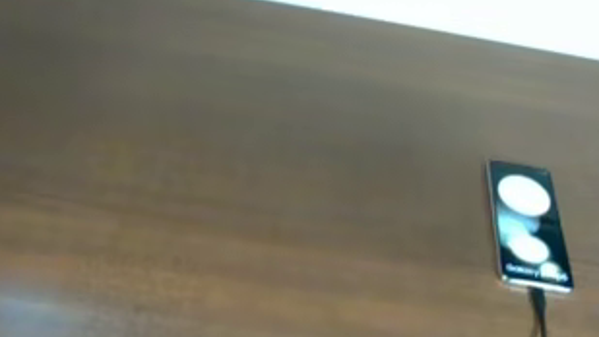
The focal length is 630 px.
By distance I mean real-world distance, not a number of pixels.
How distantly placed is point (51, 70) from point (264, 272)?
13.41 inches

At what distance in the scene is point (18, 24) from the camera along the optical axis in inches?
29.39

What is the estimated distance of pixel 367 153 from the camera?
66.9cm

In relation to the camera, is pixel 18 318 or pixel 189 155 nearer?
pixel 18 318

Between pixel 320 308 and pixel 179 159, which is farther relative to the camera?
pixel 179 159

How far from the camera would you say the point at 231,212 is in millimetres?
582

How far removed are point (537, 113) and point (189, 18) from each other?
0.447m

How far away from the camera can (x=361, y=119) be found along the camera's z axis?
71.3 cm

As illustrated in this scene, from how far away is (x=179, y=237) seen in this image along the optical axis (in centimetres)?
55.2

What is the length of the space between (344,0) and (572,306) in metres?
0.503

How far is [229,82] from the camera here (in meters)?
0.725

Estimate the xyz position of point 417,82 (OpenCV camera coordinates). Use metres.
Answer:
(0.146, -0.104, 0.782)

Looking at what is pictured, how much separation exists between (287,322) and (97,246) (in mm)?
173

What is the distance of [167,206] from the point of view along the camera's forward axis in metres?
0.577

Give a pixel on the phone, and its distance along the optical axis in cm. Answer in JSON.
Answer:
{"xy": [526, 225], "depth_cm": 61.6}

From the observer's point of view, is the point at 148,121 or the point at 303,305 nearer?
the point at 303,305

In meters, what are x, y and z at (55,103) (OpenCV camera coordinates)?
(-0.246, -0.064, 0.656)

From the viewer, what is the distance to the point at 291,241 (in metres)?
0.566
